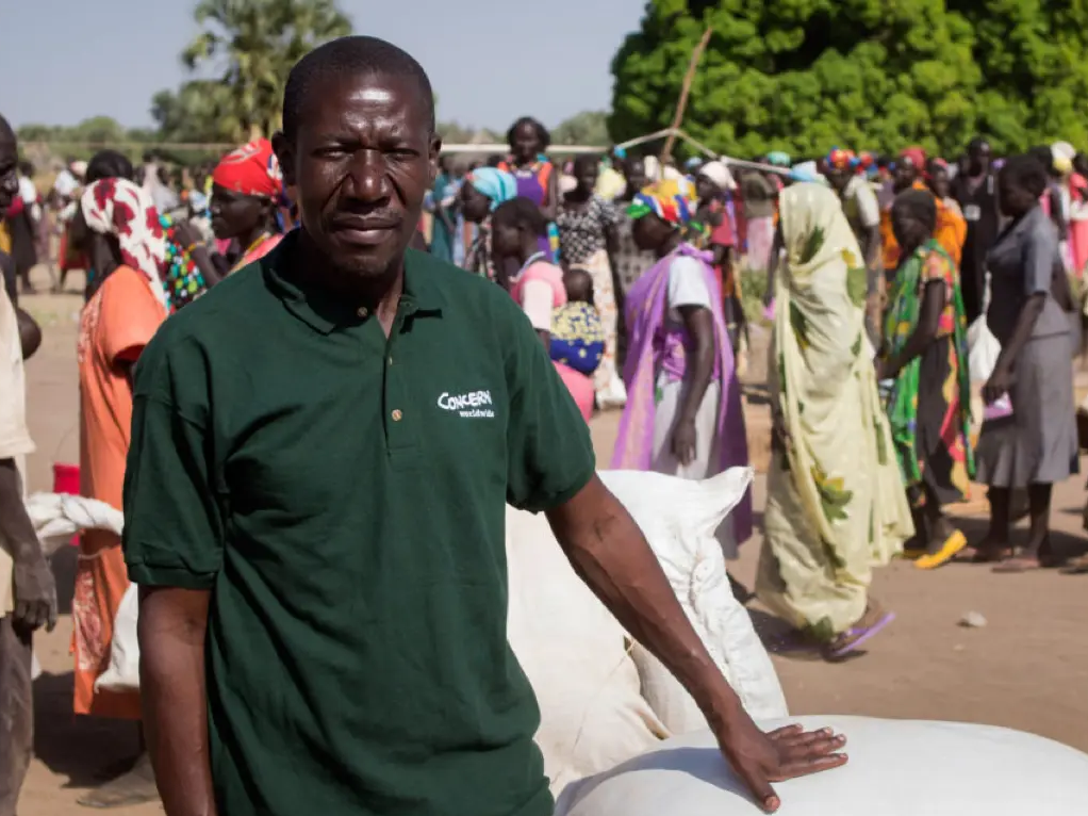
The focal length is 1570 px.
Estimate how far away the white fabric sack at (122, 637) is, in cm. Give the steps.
Endpoints: (130, 583), (129, 690)
Real size: about 28.9 cm
Size in the image = sqrt((130 - 129)^2 + (690 - 583)^2) = 107 px
Depth = focal length * real size / size in the image = 1570 * 28.9 / 107 = 424.0 cm
